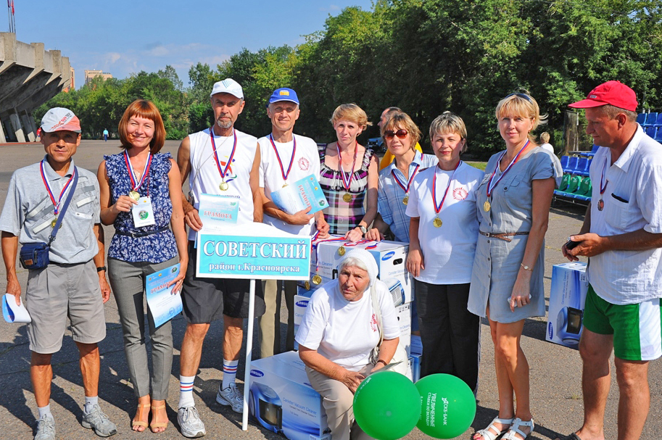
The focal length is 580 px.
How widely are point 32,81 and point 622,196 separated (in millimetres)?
67530

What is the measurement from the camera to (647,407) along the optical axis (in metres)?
3.22

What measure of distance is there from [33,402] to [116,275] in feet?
4.91

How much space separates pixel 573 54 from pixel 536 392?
29.4 meters

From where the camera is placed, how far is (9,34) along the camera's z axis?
44.8 metres

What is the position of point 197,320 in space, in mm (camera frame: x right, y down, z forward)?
(-948, 716, 4113)

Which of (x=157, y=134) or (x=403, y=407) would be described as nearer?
(x=403, y=407)

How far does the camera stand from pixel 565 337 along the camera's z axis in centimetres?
562

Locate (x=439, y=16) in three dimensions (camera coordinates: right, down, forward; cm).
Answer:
(643, -1204, 3387)

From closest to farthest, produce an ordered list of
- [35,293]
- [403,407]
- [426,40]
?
1. [403,407]
2. [35,293]
3. [426,40]

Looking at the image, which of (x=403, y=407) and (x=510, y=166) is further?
(x=510, y=166)

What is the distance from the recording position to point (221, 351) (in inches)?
222

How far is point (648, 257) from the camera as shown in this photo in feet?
10.3

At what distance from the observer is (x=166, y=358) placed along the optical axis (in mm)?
4020

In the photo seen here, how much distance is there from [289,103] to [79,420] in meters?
2.83

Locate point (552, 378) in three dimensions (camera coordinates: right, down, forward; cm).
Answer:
(190, 136, 492)

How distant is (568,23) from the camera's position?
28950 millimetres

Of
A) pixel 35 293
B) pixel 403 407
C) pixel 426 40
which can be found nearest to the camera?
pixel 403 407

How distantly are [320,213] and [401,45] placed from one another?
117 ft

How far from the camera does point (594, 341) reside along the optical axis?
3512 mm

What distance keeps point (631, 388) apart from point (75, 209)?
3516mm

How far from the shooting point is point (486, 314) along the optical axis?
3.86 metres

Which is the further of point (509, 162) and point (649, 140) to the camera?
point (509, 162)
